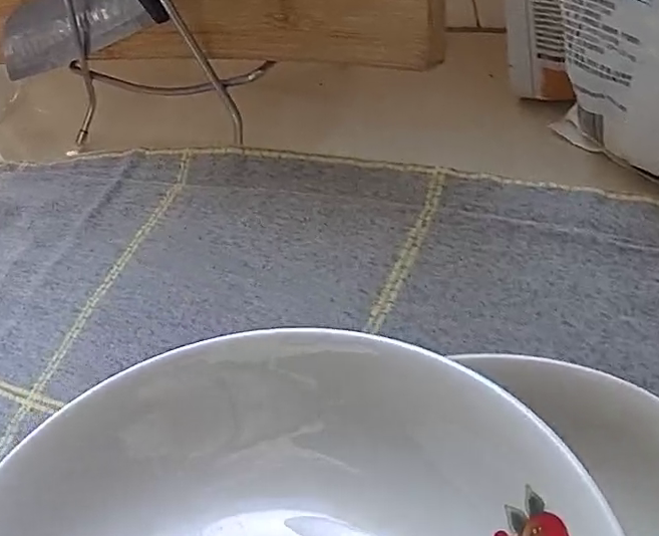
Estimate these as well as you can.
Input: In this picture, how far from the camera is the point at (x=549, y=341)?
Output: 25.0 centimeters.
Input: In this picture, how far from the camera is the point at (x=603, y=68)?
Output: 27.4 centimeters.
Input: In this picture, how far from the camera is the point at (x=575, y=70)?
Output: 28.8 centimeters.
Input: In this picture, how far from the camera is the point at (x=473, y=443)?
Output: 13.6 centimeters.
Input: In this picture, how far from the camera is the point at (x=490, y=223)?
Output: 29.8 centimeters.
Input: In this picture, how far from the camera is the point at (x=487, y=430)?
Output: 13.4 centimeters.
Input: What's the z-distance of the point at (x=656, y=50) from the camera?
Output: 25.1 centimeters.
